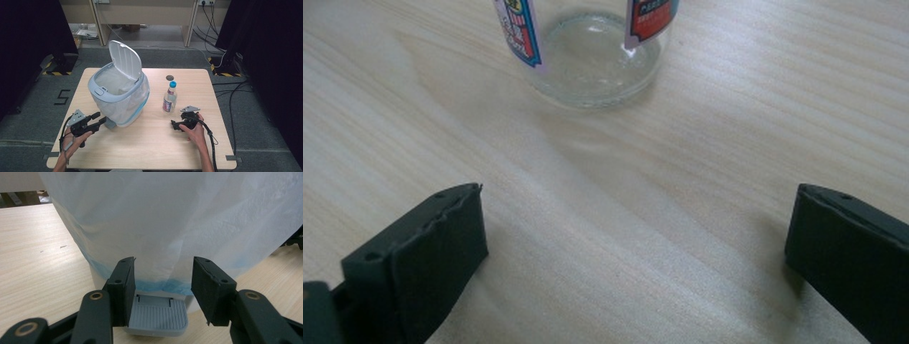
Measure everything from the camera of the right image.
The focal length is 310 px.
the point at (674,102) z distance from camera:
5.0 inches
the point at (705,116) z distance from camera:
4.9 inches
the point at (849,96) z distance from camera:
5.0 inches
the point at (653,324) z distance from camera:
3.6 inches
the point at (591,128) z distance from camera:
4.8 inches
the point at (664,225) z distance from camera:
4.1 inches
